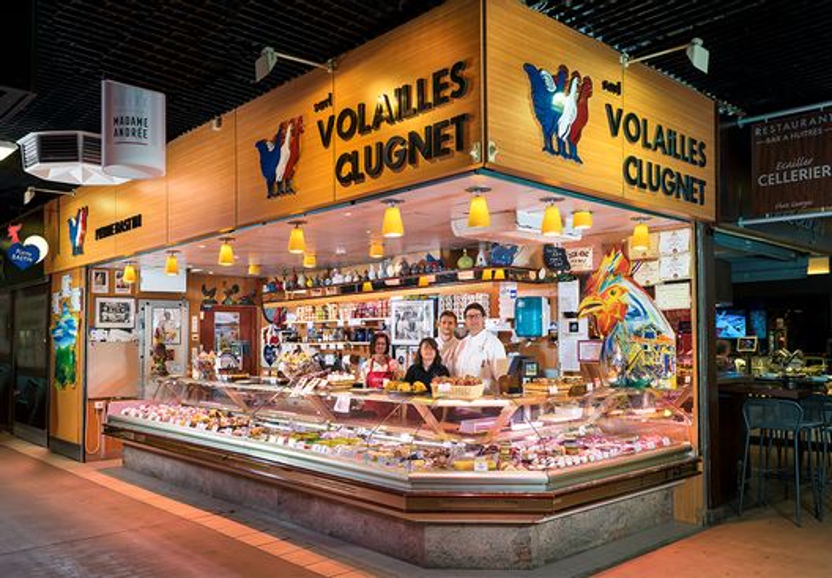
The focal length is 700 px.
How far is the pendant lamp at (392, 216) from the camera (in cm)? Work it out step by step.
Edges: (392, 199), (392, 238)
Real size: about 30.1 cm
Size in the image = 238 - 199 = 39 px
Depth = focal length * real size / size in the image = 700 * 30.1 / 39 = 540.3 cm
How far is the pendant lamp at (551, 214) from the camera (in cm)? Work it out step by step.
Edges: (552, 197), (552, 235)
Real size: about 29.1 cm
Size in the image = 235 - 197 = 38 px
Depth = focal length * real size / size in the image = 700 * 29.1 / 38 = 536.1 cm
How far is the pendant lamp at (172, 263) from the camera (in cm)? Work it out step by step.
Edges: (172, 251), (172, 275)
Real size: about 29.7 cm
Size in the image = 275 - 251 = 24 px
Depth = focal length * real size / size in the image = 700 * 29.7 / 24 = 866.2 cm
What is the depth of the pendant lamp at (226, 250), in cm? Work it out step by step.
Edges: (226, 237), (226, 266)
Real size: about 30.3 cm
Size in the image = 266 - 237 = 29 px
Depth = focal length * real size / size in the image = 700 * 30.3 / 29 = 731.4 cm
